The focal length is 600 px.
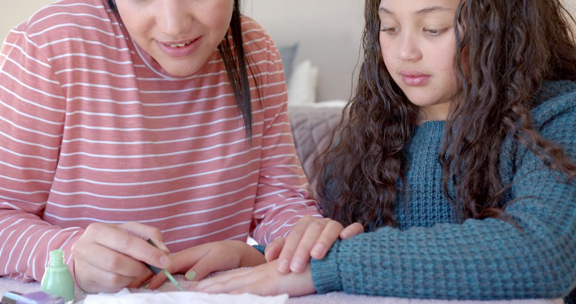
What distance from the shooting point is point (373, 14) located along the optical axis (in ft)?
4.02

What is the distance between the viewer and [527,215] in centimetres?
81

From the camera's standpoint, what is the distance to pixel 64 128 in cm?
108

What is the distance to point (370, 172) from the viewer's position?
1167 mm

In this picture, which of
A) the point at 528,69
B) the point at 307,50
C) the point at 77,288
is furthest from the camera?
the point at 307,50

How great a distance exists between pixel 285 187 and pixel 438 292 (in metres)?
0.58

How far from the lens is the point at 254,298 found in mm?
750

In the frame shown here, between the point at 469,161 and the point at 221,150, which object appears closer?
the point at 469,161

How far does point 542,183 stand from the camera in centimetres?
86

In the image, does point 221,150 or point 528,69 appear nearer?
point 528,69

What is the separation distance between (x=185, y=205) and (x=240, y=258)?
229mm

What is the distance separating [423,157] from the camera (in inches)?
44.4

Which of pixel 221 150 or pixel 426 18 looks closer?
pixel 426 18

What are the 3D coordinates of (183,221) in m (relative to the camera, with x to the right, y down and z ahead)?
(-0.21, 0.14, 1.21)

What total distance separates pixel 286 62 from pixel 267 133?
3.19 metres

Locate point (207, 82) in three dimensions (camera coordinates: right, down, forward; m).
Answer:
(-0.16, -0.14, 1.23)

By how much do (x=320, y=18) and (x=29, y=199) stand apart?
12.0ft

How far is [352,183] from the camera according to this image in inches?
47.1

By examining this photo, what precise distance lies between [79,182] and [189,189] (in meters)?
0.21

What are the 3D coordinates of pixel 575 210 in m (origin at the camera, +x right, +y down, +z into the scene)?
(0.39, 0.08, 0.82)

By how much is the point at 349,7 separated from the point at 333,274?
3790 mm

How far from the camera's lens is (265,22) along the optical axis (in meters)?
4.62

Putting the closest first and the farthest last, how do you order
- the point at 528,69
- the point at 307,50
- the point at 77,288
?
1. the point at 77,288
2. the point at 528,69
3. the point at 307,50
